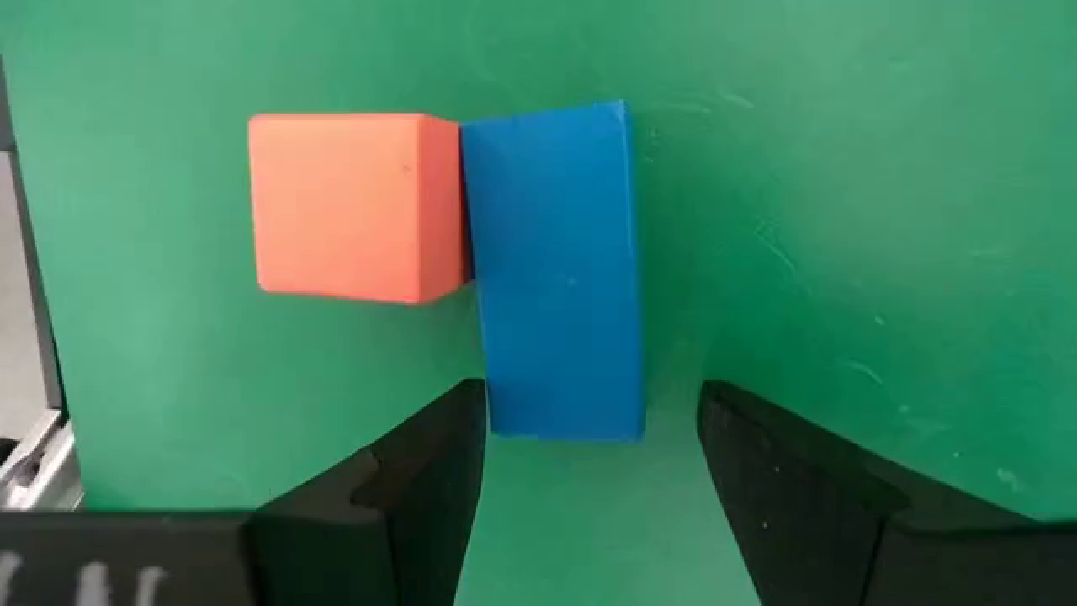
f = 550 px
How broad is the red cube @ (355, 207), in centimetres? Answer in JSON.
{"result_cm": 3.4}
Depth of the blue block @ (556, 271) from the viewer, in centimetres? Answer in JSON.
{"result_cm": 9.2}
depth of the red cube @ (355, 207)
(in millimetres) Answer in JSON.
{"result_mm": 85}
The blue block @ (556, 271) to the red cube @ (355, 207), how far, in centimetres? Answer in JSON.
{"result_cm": 3.4}
